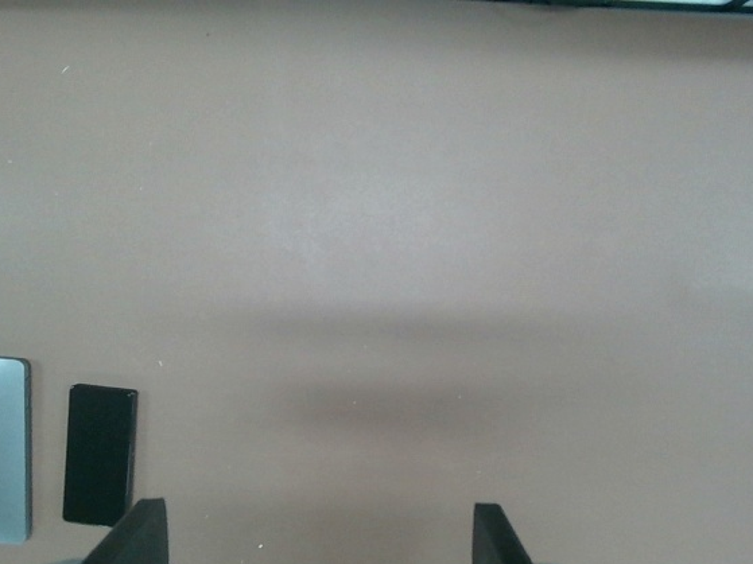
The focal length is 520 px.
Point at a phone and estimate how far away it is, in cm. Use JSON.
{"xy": [100, 451], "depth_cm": 56.7}
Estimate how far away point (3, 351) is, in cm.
56.2
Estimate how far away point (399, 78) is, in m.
0.523
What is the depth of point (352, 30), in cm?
51.7
